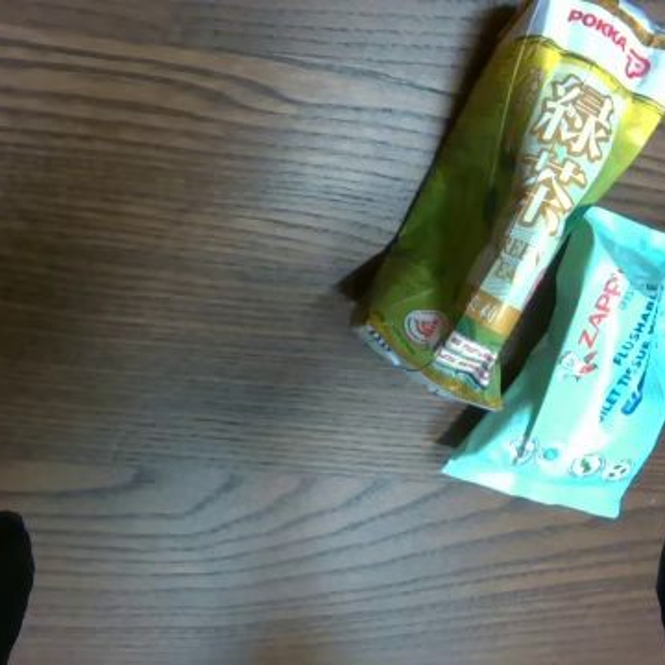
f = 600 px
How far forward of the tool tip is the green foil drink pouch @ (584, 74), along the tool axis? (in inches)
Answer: 4.6 inches.
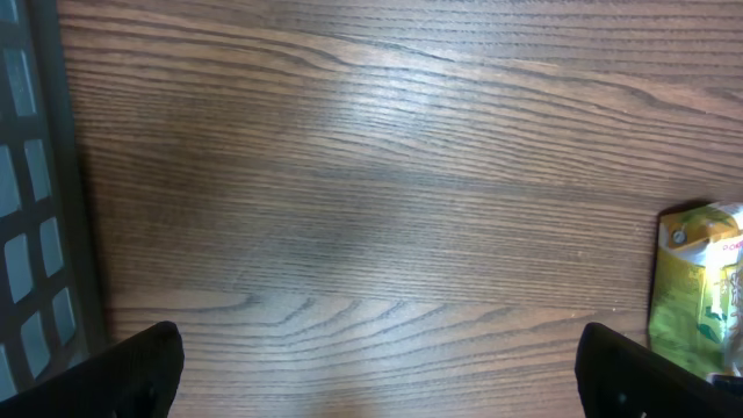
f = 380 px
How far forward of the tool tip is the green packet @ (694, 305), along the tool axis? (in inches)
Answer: 5.1 inches.
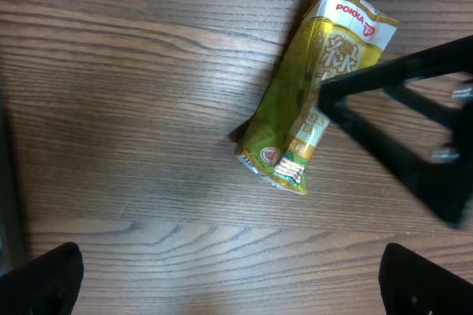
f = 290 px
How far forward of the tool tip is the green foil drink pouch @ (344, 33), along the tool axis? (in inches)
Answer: 4.6 inches.
